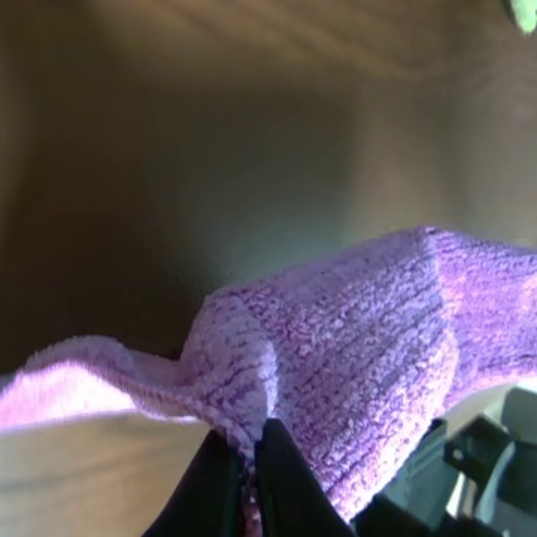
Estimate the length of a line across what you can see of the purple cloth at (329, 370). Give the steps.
Actual size ≈ 7.4 cm
Edge pixels: (295, 268), (371, 496)
Size in pixels = √((371 − 295)² + (496 − 268)²) = 240 px
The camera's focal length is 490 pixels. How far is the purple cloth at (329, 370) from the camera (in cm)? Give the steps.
Depth = focal length × actual size / size in pixels = 490 × 7.4 / 240 = 15.1 cm
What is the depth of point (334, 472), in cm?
13.2
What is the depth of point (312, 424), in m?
0.135
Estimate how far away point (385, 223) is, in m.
0.450
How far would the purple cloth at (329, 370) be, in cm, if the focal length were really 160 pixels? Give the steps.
Depth = focal length × actual size / size in pixels = 160 × 7.4 / 240 = 4.9 cm
